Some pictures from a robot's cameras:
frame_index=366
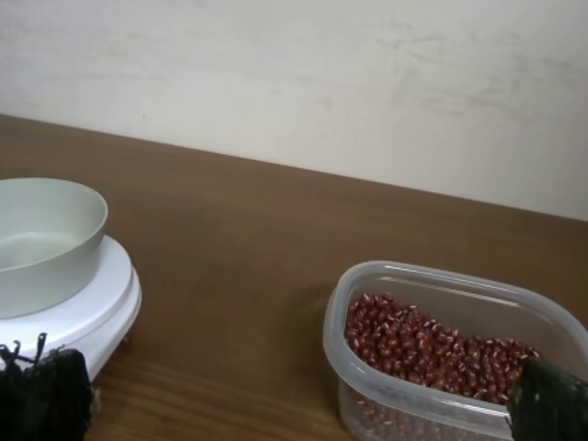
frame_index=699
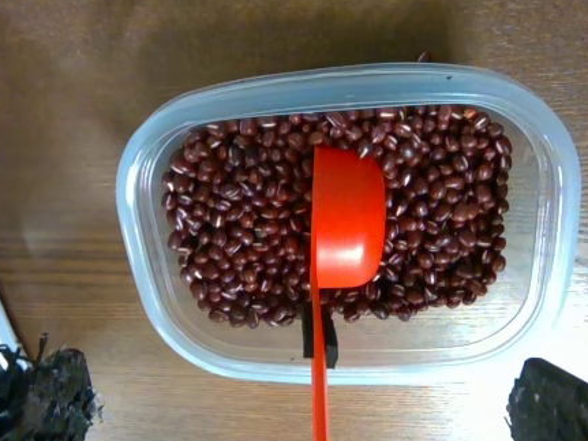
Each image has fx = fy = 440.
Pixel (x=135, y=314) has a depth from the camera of 278mm.
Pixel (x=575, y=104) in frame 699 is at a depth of 194mm.
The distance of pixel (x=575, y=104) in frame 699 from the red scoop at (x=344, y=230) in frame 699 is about 125mm.
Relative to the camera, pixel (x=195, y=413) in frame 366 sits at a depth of 281mm.
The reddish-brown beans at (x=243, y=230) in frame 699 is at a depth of 182mm.
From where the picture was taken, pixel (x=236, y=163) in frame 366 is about 629mm away.
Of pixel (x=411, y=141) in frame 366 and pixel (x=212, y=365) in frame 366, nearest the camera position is pixel (x=212, y=365) in frame 366.
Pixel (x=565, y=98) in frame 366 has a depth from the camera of 522mm.
